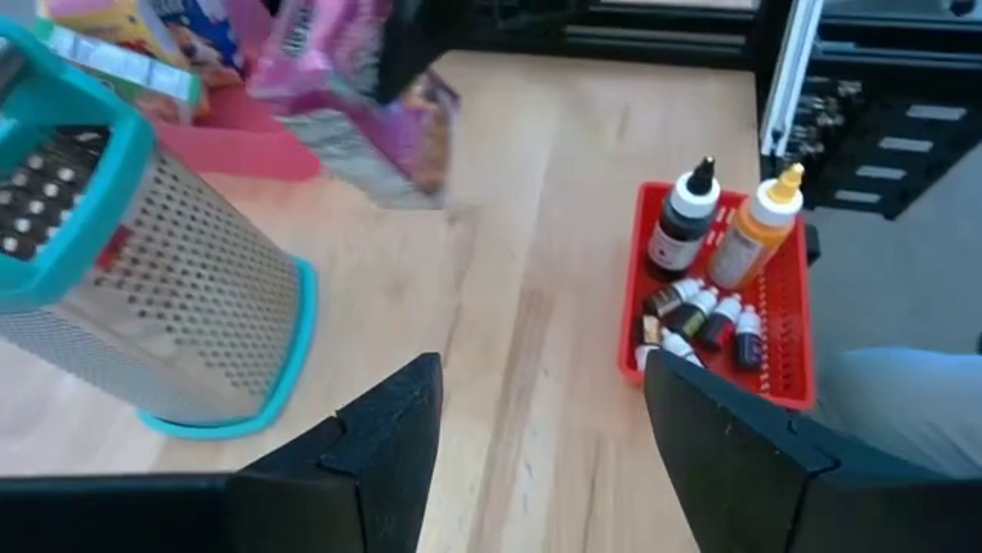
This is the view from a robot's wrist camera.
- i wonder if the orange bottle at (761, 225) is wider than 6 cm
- No.
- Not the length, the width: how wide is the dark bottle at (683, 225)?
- About 3.1 cm.
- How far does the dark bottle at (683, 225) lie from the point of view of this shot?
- Maybe 32.2 cm.
